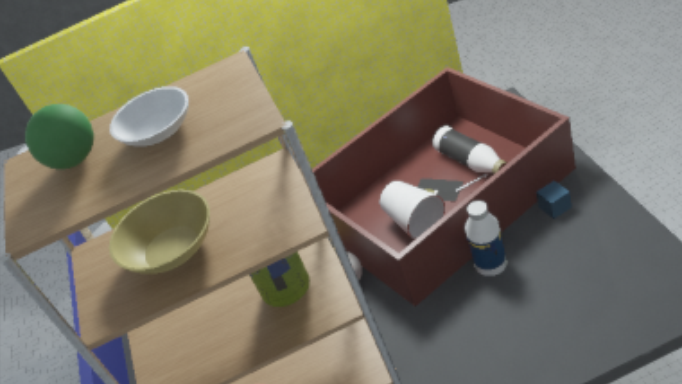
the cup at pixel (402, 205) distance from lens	1.38 m.
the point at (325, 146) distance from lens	1.97 m.
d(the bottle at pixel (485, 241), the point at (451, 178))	0.27 m.
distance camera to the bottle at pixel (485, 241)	1.26 m.
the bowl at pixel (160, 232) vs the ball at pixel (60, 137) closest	The ball.
